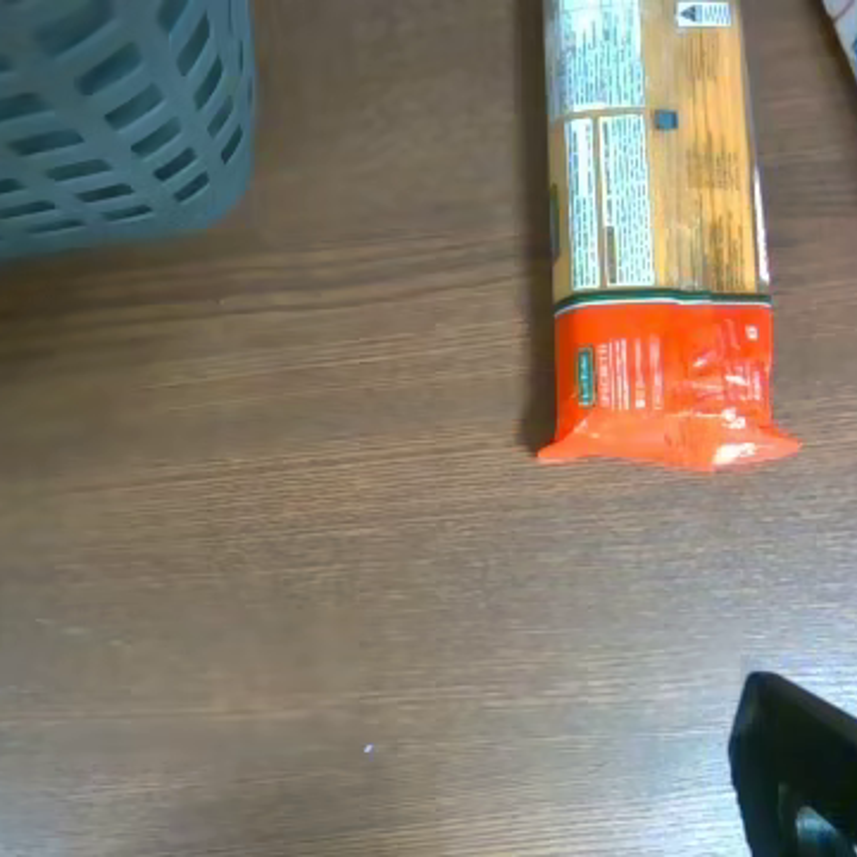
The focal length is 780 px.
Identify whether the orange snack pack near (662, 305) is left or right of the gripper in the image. right
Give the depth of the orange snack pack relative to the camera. 30.6 centimeters
